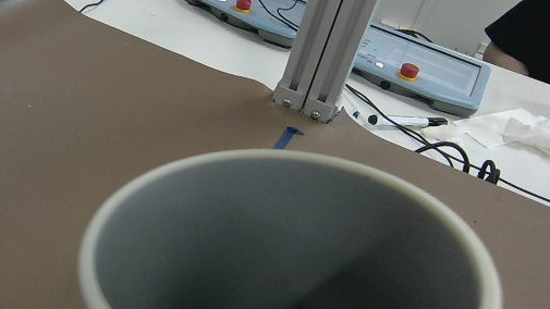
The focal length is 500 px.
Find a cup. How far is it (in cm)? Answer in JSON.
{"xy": [265, 271], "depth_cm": 14.8}
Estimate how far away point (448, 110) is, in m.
0.837
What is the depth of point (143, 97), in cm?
51.9
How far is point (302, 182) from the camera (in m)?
0.139
